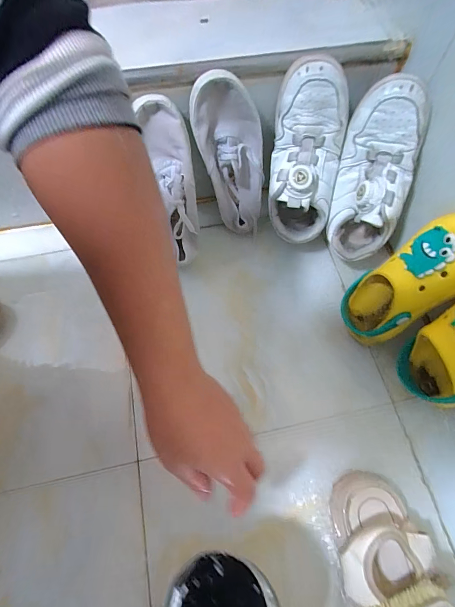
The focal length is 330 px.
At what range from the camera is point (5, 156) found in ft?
1.24

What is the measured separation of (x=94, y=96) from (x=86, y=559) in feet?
1.31

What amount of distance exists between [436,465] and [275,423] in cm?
17.8

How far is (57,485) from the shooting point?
35.6 centimetres

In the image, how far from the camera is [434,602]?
248 mm

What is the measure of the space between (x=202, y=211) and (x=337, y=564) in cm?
45.3

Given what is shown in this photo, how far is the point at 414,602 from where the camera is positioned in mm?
260

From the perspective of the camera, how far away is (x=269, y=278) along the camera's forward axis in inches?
18.21

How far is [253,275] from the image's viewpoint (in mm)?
463

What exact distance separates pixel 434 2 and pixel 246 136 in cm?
23.0

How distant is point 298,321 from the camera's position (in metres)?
0.44

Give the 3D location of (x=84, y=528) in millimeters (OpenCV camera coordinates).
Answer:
(-148, 232, 341)

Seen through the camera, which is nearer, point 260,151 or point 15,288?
point 260,151

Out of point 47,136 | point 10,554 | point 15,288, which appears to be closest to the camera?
point 47,136

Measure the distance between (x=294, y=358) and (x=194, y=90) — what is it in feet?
1.07

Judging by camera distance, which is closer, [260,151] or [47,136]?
[47,136]

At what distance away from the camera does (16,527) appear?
1.118 feet

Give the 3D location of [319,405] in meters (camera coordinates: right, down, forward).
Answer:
(0.110, 0.122, 0.394)

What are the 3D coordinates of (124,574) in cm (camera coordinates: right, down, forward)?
(-10.1, 26.5, 32.3)

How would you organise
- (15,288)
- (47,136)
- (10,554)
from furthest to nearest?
(15,288) > (10,554) > (47,136)

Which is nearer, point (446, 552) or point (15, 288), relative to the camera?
point (446, 552)

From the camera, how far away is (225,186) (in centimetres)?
44.3

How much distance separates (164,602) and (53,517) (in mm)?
140
